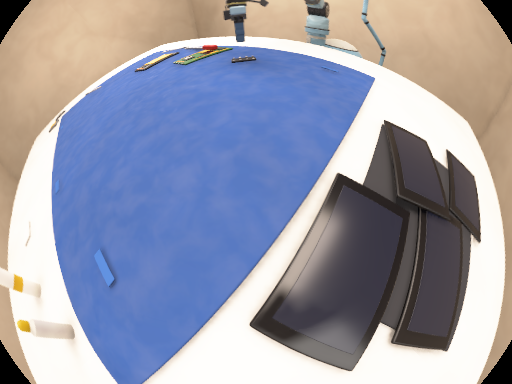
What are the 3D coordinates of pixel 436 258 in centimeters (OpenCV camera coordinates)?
(25.0, 9.2, 14.2)

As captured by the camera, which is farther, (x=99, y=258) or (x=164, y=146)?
(x=164, y=146)

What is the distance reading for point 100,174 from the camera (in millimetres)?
266

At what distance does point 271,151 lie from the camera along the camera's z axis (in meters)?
0.259

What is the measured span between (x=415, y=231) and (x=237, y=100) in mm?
407

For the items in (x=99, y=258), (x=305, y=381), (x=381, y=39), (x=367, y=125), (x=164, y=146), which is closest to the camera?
(x=305, y=381)

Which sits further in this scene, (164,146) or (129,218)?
(164,146)

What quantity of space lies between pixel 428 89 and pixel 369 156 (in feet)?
6.806

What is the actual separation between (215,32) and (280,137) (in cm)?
327.9

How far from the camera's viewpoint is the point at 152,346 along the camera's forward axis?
121 mm

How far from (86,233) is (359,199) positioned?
1.385 ft

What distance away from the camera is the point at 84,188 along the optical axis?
25.0 centimetres

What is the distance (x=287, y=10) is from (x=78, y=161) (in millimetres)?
2504

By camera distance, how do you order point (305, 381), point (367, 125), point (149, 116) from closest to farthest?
point (305, 381)
point (367, 125)
point (149, 116)

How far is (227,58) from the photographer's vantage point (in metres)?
0.562

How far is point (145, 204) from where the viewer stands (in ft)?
0.727

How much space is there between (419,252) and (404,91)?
0.658m

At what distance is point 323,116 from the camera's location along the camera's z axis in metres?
0.306

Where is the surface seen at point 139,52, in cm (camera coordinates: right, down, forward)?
(-183.5, -219.7, 175.8)

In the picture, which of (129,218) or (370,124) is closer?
(129,218)

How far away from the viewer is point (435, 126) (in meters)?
0.325

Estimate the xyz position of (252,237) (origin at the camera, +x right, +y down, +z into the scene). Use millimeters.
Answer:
(-4, 50, 192)

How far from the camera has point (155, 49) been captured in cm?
127.4
